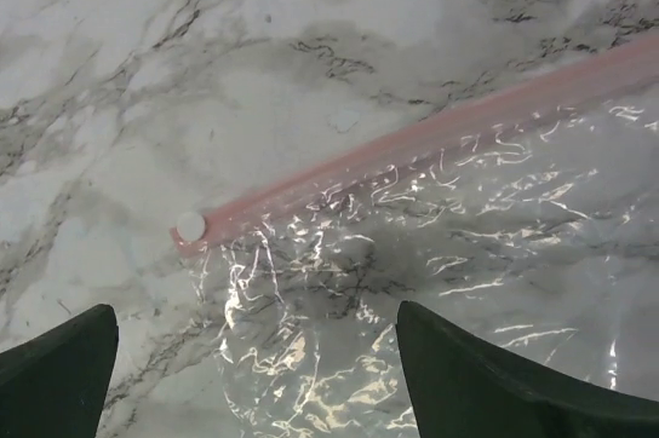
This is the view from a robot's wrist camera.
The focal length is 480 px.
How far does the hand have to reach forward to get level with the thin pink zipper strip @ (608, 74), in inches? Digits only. 4.1
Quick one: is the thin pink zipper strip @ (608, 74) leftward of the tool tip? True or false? false
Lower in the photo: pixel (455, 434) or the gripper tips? pixel (455, 434)
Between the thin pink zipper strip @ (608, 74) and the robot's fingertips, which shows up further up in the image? the thin pink zipper strip @ (608, 74)
